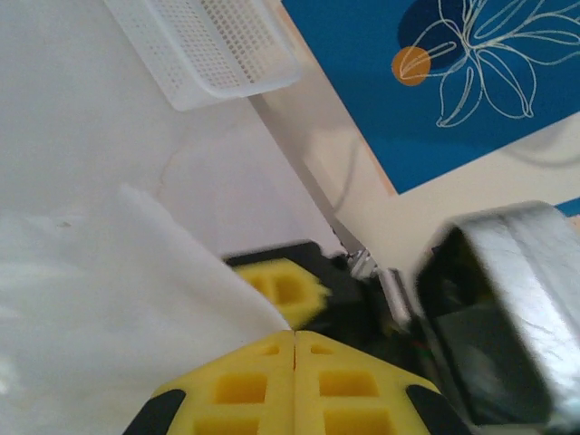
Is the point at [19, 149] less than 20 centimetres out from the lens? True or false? False.
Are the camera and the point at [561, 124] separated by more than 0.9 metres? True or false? False.
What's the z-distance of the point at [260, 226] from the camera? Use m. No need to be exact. Roughly 0.57 metres from the viewpoint.
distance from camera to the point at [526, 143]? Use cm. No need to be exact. Estimated at 55 centimetres.
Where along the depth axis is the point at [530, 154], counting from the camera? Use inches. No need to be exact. About 22 inches.
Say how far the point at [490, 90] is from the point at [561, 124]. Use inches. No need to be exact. The distance is about 4 inches.
